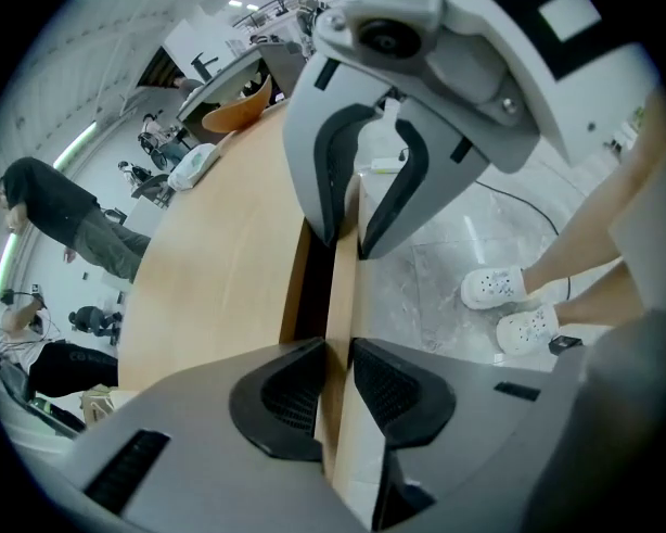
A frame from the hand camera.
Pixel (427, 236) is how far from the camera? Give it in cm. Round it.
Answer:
52 cm.
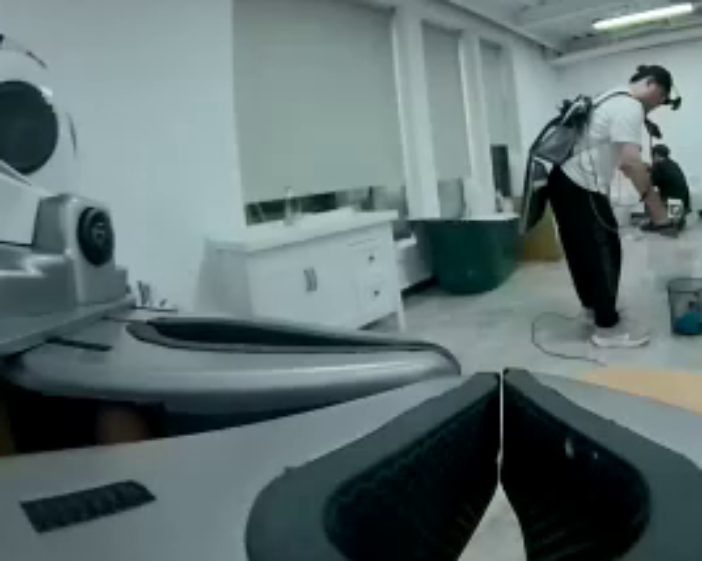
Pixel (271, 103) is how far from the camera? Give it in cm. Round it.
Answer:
243 cm.
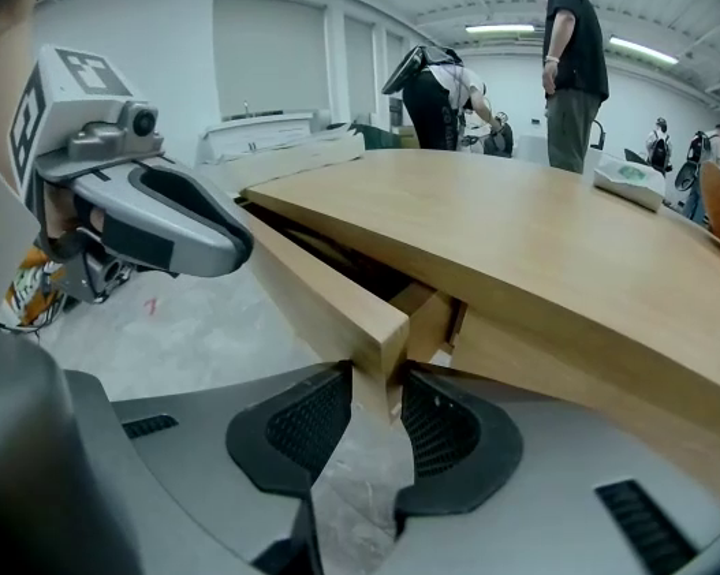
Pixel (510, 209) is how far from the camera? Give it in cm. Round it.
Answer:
11 cm.
